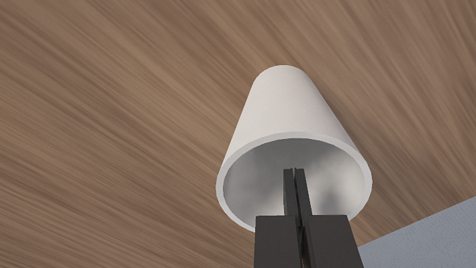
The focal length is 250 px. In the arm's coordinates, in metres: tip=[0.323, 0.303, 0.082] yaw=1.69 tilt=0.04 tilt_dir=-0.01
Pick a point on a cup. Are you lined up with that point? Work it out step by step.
Cup: pixel (262, 167)
Where the gripper would land: (283, 97)
Error right in the image ≈ -0.015 m
Error up in the image ≈ -0.021 m
Image right, in the arm's axes = (cos(yaw), sin(yaw)) = (cos(1.69), sin(1.69)) = (-0.119, 0.993)
Image up, in the arm's axes = (-sin(yaw), cos(yaw)) = (-0.993, -0.119)
Move = error right × image right + error up × image up = -0.015 × (-0.119, 0.993) + (-0.021) × (-0.993, -0.119) = (0.023, -0.012) m
Target = tip + move = (0.323, 0.303) + (0.023, -0.012) = (0.346, 0.291) m
Length of the move = √(0.023² + (-0.012)²) = 0.026 m
Lined up (within 0.02 m)? 0.026 ≥ 0.02, so no
